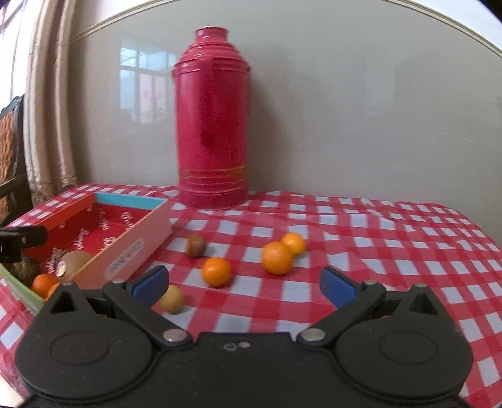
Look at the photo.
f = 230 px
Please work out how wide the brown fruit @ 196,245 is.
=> 2.7 centimetres wide.
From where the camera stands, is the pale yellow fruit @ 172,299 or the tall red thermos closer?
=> Pretty sure it's the pale yellow fruit.
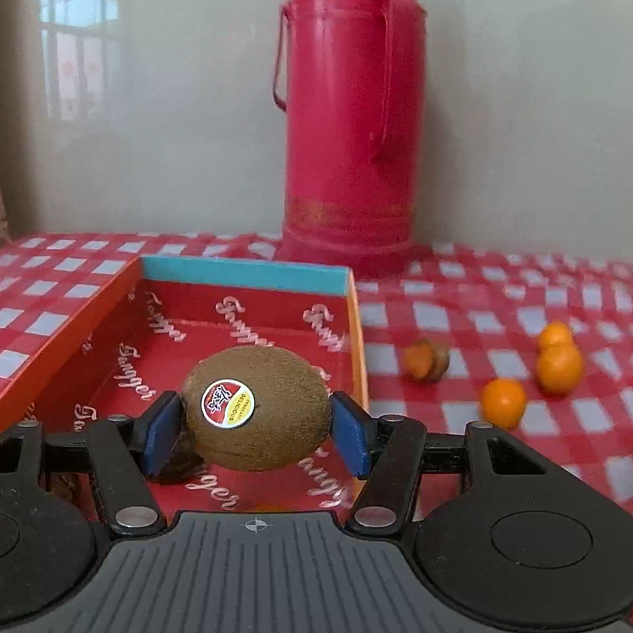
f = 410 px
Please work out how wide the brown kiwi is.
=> 4.9 centimetres wide.
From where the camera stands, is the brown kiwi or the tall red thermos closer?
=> Pretty sure it's the brown kiwi.
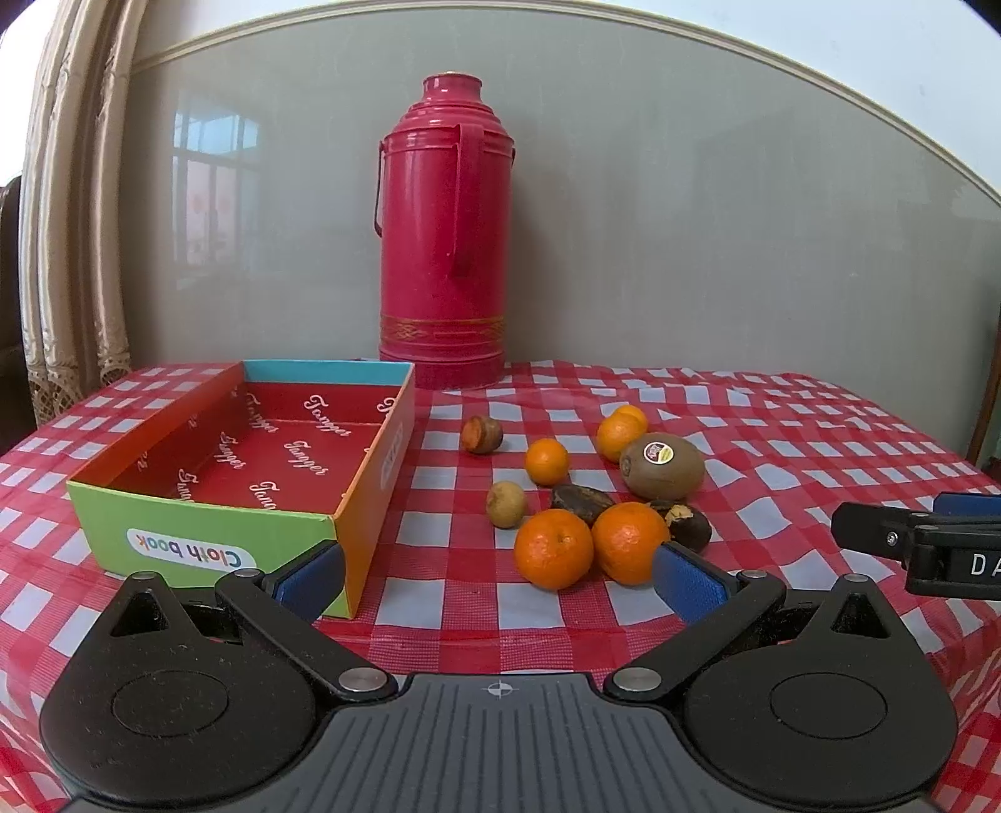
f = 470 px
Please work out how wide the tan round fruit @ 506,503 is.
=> 2.4 centimetres wide.
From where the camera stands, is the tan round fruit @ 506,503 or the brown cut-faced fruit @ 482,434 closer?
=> Pretty sure it's the tan round fruit.
